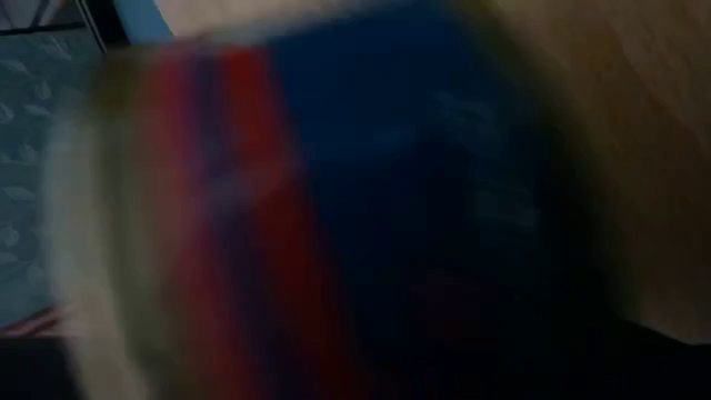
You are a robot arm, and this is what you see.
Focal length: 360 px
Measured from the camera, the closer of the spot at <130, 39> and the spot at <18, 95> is the spot at <130, 39>.
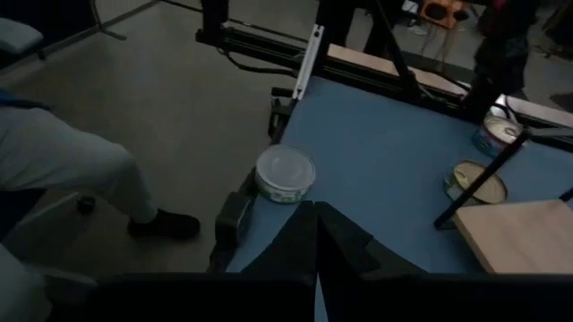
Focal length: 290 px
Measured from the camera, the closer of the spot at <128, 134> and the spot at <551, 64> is the spot at <128, 134>.
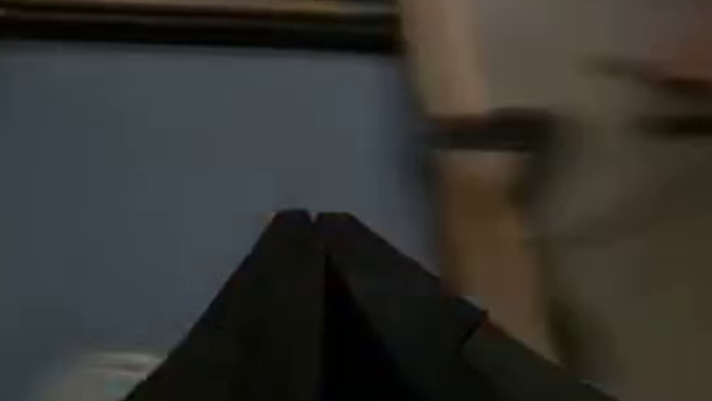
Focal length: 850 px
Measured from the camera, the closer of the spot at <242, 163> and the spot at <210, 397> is the spot at <210, 397>.
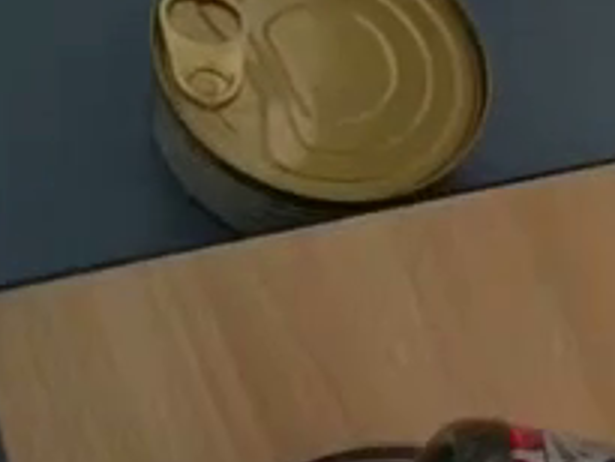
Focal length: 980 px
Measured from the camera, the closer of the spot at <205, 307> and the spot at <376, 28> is the spot at <205, 307>.
